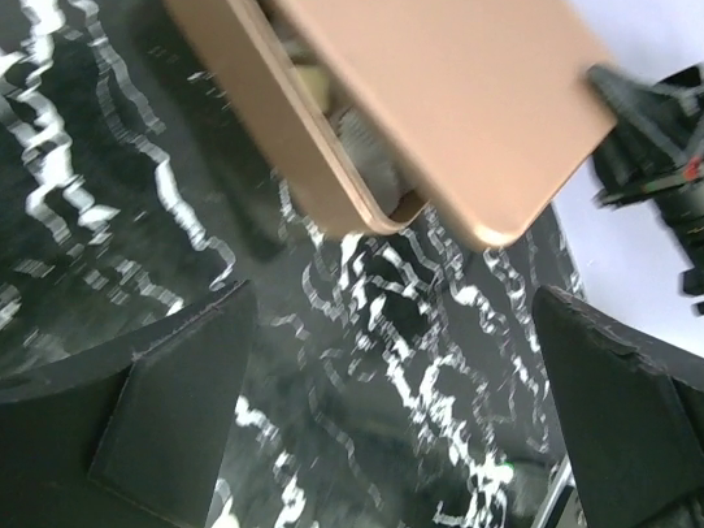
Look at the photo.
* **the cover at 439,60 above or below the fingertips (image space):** Above.
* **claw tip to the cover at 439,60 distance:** 0.161 m.
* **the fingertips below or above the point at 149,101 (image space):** Below.
